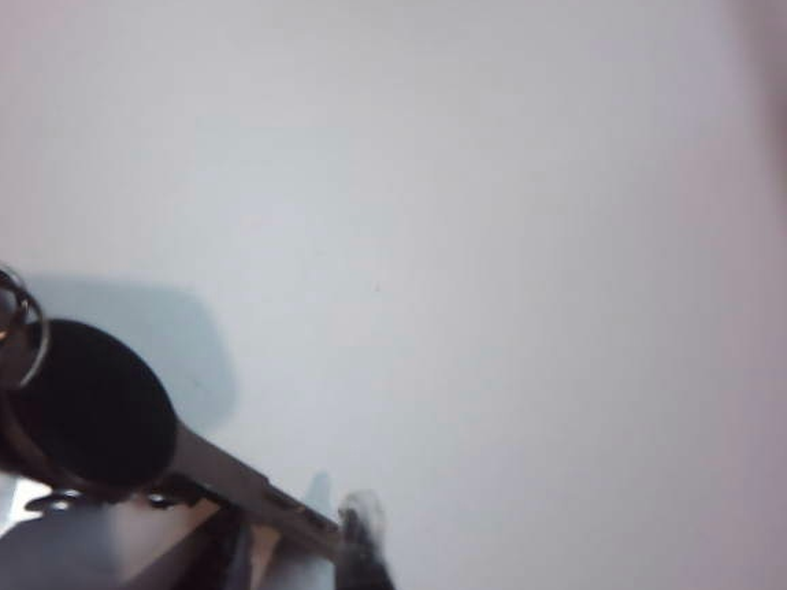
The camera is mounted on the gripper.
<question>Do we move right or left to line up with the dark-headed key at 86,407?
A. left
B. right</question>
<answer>A</answer>
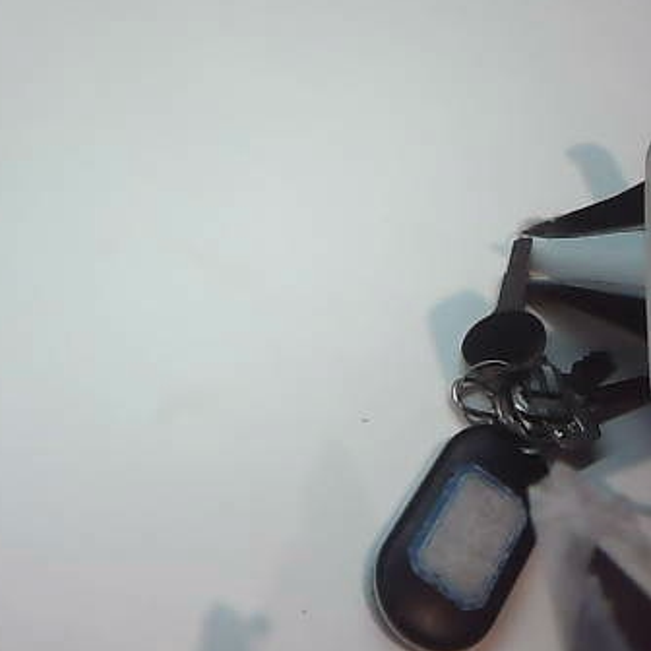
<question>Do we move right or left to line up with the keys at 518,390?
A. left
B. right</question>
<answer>B</answer>
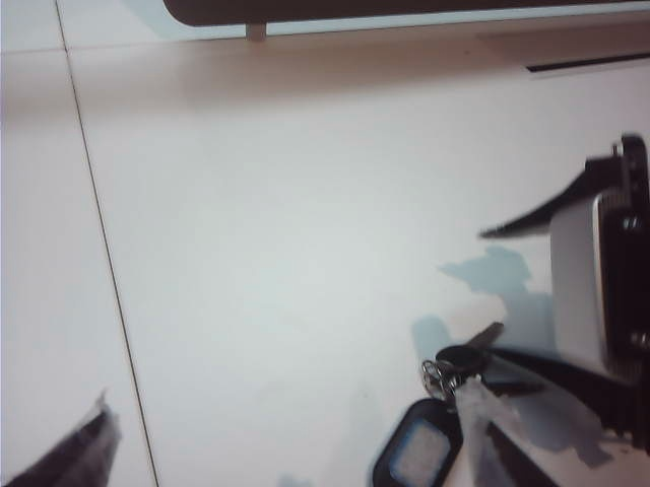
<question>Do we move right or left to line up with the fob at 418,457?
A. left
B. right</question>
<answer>B</answer>
